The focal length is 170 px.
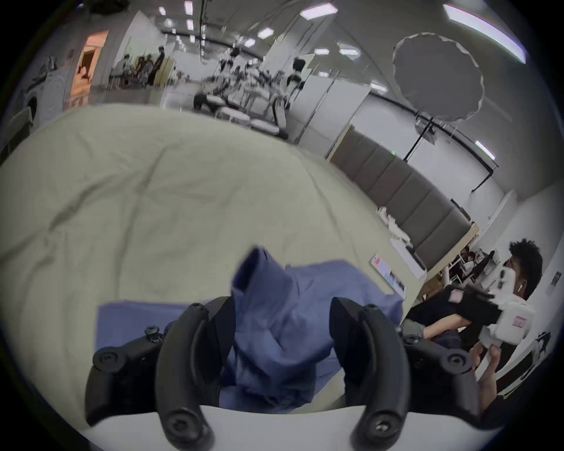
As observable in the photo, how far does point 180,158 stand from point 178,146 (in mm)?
81

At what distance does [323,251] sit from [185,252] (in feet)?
0.829

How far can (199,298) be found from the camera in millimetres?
156

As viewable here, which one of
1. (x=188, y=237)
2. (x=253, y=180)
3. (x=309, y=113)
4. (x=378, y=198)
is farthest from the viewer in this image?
(x=309, y=113)

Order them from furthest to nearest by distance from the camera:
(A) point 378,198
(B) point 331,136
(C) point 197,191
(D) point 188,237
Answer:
(B) point 331,136 > (A) point 378,198 > (C) point 197,191 > (D) point 188,237

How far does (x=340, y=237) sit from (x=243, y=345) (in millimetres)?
347

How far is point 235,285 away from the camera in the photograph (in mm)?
188

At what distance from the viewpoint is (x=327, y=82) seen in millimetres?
2608

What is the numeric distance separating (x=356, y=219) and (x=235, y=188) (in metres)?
0.450

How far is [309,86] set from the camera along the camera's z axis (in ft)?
9.961

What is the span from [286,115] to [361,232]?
4347 millimetres

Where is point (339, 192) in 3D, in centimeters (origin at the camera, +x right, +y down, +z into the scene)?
(25.9, -15.3, 71.9)

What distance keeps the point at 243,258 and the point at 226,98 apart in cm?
494.6

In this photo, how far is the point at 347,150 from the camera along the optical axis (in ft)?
3.804

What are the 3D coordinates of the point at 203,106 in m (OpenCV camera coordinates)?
(-1.637, -2.507, 2.642)

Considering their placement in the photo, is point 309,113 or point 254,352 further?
point 309,113

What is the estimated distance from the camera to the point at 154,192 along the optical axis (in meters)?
0.221

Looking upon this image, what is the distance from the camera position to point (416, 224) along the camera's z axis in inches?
29.35

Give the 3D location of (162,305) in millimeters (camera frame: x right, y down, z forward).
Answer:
(-117, 78, 124)

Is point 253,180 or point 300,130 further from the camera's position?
point 300,130

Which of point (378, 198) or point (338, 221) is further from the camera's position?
point (378, 198)

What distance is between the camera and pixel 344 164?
1185 mm

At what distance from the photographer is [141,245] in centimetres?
15.6
